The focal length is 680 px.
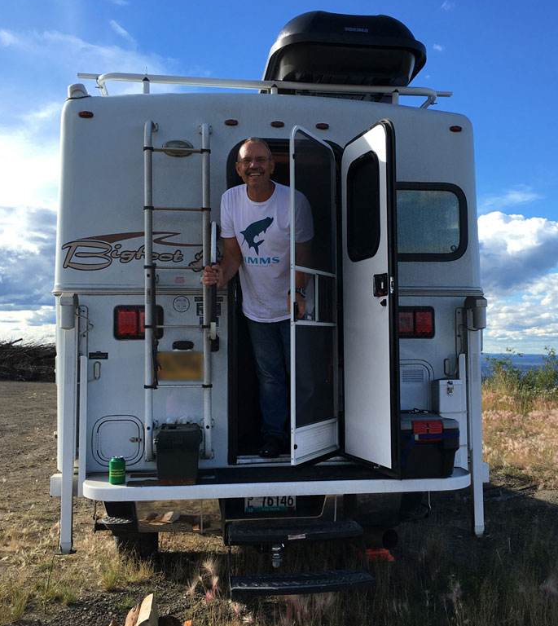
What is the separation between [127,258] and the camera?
14.1ft

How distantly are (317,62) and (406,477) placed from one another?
3127 millimetres

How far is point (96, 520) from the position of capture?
4247 millimetres

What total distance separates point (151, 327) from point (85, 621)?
1.73 meters

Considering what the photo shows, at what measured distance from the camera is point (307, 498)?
412 cm

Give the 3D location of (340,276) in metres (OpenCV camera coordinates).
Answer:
(0.42, -0.24, 4.57)

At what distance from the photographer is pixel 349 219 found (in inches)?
176

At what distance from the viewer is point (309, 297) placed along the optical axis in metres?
4.28

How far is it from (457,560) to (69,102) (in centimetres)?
419

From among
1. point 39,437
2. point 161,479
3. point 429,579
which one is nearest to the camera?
point 161,479

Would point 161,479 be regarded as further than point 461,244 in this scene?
No

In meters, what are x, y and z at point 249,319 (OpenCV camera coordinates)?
(-0.19, 0.05, 4.52)

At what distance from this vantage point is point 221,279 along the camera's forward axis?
4255 millimetres

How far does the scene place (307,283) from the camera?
4292 mm

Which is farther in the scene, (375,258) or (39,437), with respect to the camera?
(39,437)

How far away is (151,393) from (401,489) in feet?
5.25

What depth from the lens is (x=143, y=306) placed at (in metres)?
4.30

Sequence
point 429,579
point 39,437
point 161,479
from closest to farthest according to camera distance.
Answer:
point 161,479, point 429,579, point 39,437

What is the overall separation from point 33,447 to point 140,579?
222 inches

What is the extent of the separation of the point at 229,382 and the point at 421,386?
1275mm

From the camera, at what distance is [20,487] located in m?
7.24

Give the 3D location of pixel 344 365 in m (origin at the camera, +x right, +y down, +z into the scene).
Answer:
(0.43, 0.34, 4.42)
